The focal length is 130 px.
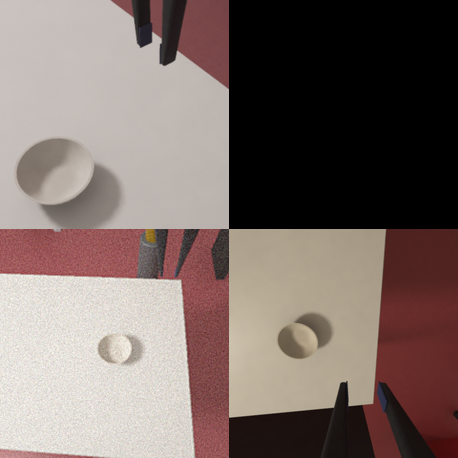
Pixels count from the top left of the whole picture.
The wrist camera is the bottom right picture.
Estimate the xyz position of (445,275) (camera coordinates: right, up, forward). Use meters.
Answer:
(0.901, 0.599, 1.186)

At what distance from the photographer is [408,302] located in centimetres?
126.2

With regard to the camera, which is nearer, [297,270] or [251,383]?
[297,270]

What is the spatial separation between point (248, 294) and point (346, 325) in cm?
22.2

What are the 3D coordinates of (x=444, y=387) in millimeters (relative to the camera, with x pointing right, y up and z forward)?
(1329, -572, 1770)

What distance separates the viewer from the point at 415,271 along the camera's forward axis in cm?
115.3

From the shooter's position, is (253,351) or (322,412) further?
(322,412)

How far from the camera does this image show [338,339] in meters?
0.344

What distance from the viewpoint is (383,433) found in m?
2.090

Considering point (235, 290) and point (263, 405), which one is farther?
point (263, 405)

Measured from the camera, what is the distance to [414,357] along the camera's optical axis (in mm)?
1536

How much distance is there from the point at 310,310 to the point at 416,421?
242.0 centimetres

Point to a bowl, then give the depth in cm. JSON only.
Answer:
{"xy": [297, 341], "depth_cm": 33.3}

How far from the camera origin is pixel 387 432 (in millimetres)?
2093

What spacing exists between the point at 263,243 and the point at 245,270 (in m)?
0.064

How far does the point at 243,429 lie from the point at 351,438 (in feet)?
1.733

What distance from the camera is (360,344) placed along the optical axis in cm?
35.5

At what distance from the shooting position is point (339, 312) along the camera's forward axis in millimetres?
316
